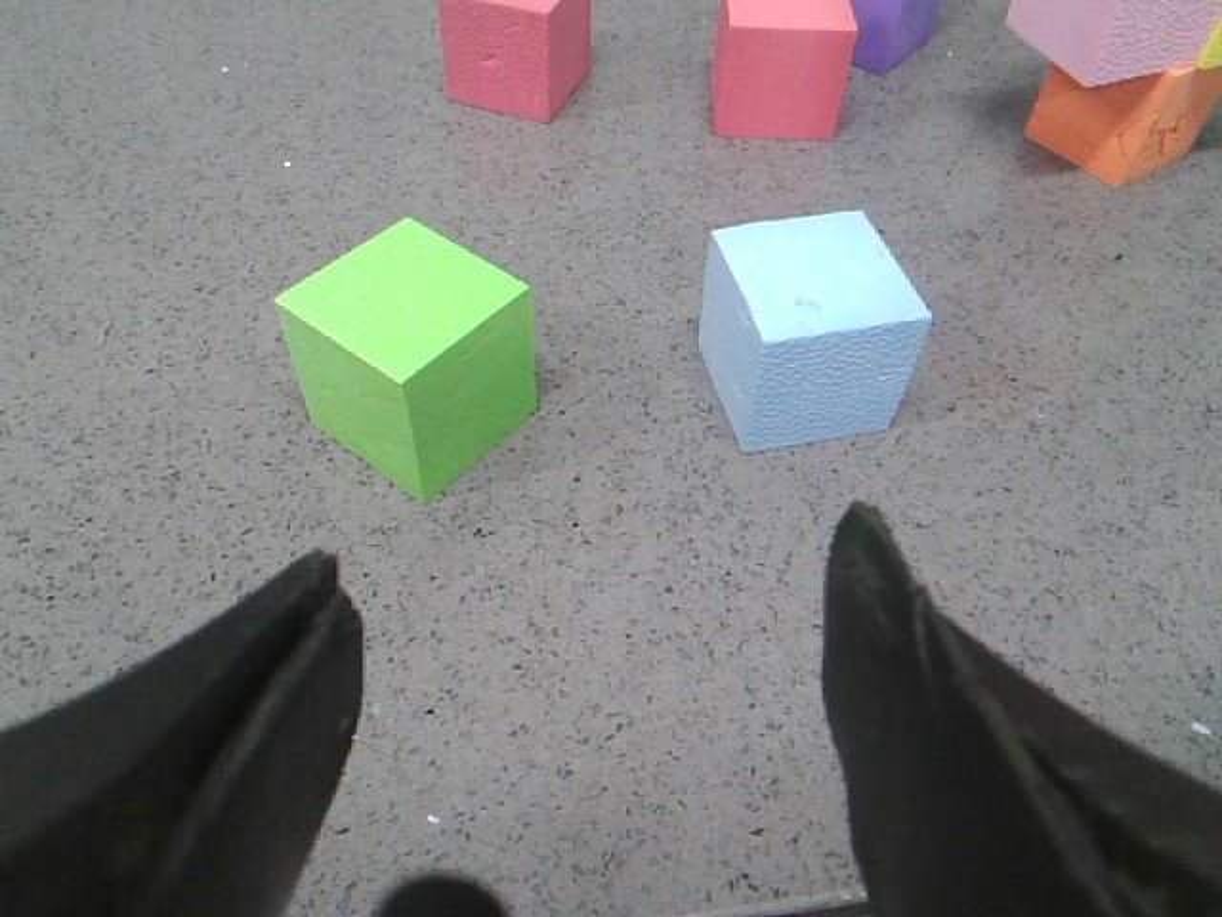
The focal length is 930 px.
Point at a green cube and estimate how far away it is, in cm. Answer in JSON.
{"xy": [409, 333], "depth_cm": 29.8}
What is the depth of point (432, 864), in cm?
25.1
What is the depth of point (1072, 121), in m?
0.474
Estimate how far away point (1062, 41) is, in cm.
42.2
